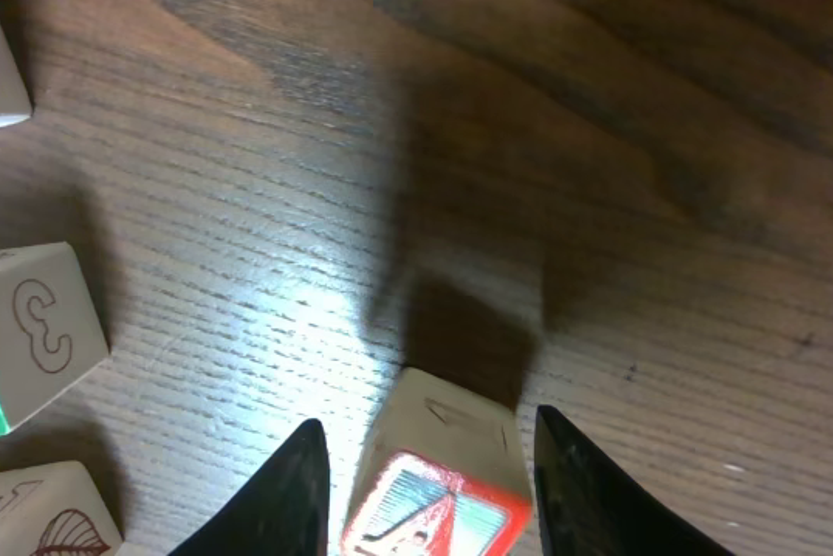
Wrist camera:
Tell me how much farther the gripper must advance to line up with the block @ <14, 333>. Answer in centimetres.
0.9 centimetres
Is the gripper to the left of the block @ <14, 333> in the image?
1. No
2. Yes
1
